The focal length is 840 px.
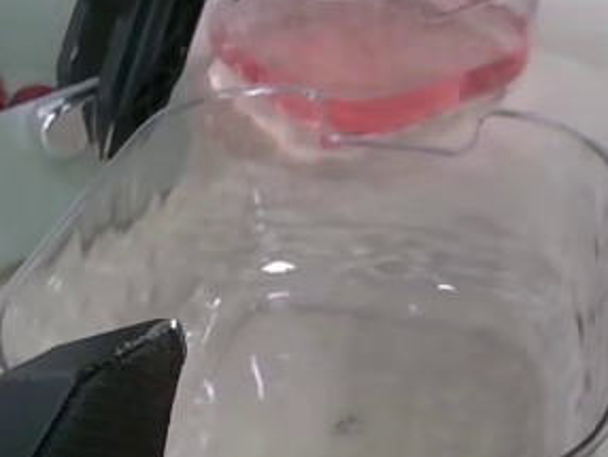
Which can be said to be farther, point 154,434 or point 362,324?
point 362,324

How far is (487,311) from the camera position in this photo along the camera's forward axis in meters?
0.30

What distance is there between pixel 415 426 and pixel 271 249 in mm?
103

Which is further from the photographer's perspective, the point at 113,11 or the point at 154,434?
the point at 113,11

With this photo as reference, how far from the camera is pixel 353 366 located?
281 mm

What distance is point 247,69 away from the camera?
0.42 metres

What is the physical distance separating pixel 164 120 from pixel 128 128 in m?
0.04

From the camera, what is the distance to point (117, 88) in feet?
1.00

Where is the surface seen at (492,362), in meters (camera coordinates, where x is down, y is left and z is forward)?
(0.046, -0.064, 0.278)

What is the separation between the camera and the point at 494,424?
255 millimetres

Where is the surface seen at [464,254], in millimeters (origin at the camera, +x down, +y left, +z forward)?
(10, -63, 325)

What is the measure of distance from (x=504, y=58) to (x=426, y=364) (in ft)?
0.64

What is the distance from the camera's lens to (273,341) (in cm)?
29.3

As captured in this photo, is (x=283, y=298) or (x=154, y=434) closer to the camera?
(x=154, y=434)

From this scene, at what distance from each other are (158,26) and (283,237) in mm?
92

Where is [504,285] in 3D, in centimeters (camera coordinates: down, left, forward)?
(2.2, -7.6, 31.0)

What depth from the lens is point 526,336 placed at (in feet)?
0.94

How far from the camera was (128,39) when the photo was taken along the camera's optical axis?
0.983ft

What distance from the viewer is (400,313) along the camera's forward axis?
30.1 cm

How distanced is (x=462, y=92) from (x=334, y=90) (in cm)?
6.9

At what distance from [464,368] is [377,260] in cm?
6.4
